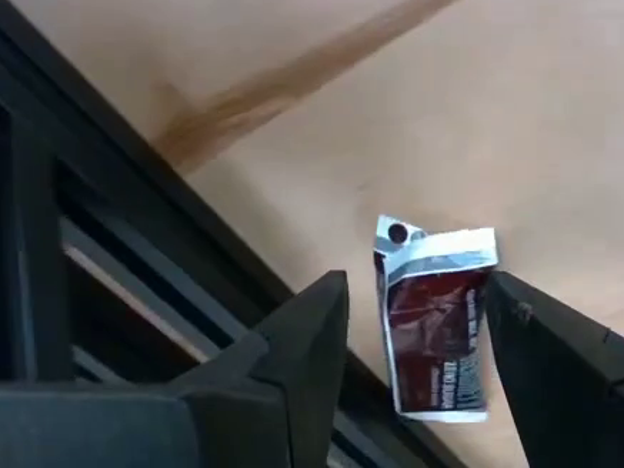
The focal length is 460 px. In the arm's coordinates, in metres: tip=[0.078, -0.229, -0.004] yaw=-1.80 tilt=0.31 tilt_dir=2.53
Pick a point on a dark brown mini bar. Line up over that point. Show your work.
Dark brown mini bar: pixel (437, 331)
Going straight down, the gripper lands at: (423, 284)
Gap right in the picture ≈ 0.004 m
Gap up in the picture ≈ -0.014 m
Picture right, in the arm's axes = (cos(yaw), sin(yaw)) = (cos(-1.80), sin(-1.80)) = (-0.227, -0.974)
Picture up, in the arm's axes = (-sin(yaw), cos(yaw)) = (0.974, -0.227)
Move = gap right × picture right + gap up × picture up = 0.004 × (-0.227, -0.974) + (-0.014) × (0.974, -0.227) = (-0.015, -0.001) m
Target = tip + move = (0.078, -0.229) + (-0.015, -0.001) = (0.063, -0.230) m
Length of the move = √((-0.015)² + (-0.001)²) = 0.015 m
Lined up to begin with (within 0.02 m)? 0.015 < 0.02, so yes
